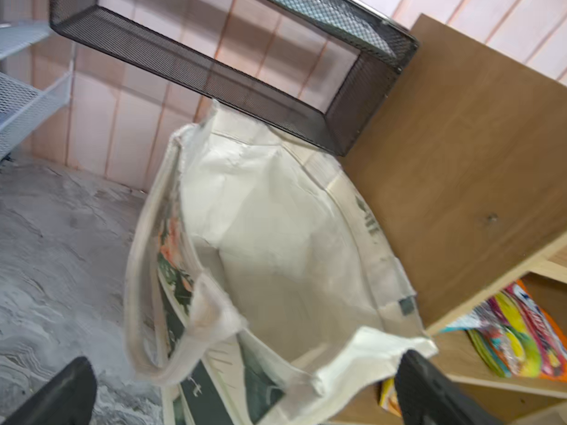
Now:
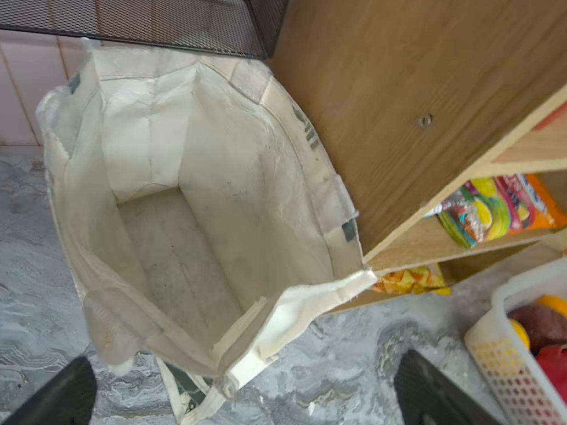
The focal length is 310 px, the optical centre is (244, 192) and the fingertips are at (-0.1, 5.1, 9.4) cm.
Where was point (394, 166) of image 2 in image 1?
[456, 253]
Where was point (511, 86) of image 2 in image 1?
[566, 199]
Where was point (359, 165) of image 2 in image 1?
[418, 251]
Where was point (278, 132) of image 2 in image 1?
[336, 217]
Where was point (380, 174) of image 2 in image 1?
[440, 259]
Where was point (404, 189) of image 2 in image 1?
[465, 273]
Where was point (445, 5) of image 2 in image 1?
[509, 139]
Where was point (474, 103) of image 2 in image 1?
[536, 207]
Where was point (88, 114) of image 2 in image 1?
[196, 153]
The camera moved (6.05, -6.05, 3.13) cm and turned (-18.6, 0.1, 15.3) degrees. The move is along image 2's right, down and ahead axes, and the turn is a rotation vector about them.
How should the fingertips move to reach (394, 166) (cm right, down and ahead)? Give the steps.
Match in image 1: (456, 253)
Lens distortion: small, but non-square pixels can throw off triangulation
Depth by eye ≈ 19.8 cm
Right of the camera = (x - centre x) · depth / focal length = (394 - 244) · 19.8 / 310 = 9.6 cm
Down from the camera = (y - centre y) · depth / focal length = (166 - 192) · 19.8 / 310 = -1.7 cm
Offset = (right, down, depth) - fingertips = (9.6, -1.7, 19.8) - (-0.1, 5.1, 9.4) = (9.7, -6.8, 10.4) cm
Would the fingertips close on that exact spot? no
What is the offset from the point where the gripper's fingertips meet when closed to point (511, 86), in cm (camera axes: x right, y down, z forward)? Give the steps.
Match in image 1: (566, 199)
Lens distortion: small, but non-square pixels can throw off triangulation
Depth by eye ≈ 13.2 cm
Right of the camera ≈ 11.4 cm
Down from the camera ≈ -4.3 cm
Offset = (right, down, depth) - fingertips = (11.4, -4.3, 13.2) - (-0.1, 5.1, 9.4) = (11.5, -9.4, 3.8) cm
Would the fingertips close on that exact spot? no
